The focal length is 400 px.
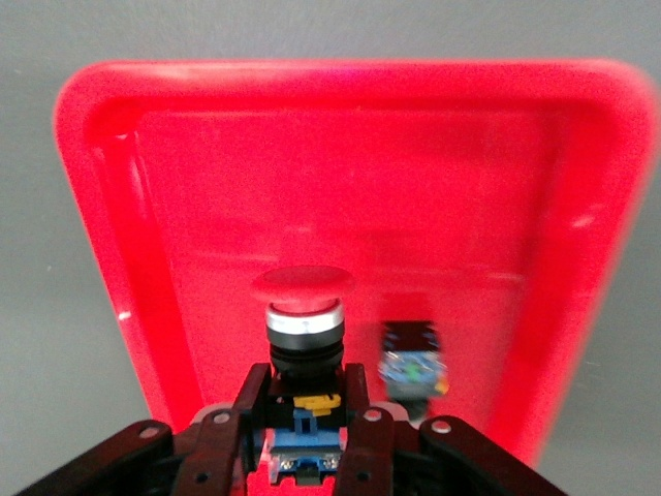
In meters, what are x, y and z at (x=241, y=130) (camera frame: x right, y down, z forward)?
(-0.047, -0.062, 0.204)

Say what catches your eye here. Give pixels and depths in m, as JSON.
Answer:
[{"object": "tray", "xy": [207, 154], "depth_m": 0.211}]

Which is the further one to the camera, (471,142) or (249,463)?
(471,142)

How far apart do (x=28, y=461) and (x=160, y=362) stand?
22.2cm

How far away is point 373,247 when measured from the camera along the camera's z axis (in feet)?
0.77

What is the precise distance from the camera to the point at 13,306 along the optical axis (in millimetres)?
270

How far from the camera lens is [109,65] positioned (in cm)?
16.8

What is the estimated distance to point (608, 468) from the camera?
0.33m

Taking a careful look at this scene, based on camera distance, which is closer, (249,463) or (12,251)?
(249,463)

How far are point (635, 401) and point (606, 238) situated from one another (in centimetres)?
17.3

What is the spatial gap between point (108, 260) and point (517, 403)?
266mm

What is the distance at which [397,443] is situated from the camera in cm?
11.1

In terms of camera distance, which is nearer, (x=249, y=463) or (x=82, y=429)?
(x=249, y=463)

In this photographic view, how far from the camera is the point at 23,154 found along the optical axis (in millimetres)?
216

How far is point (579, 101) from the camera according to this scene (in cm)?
16.8

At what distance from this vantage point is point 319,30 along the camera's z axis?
180 mm

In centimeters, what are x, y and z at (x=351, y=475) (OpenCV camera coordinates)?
(0.4, 4.8, 8.6)

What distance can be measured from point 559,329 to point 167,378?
24.6 centimetres
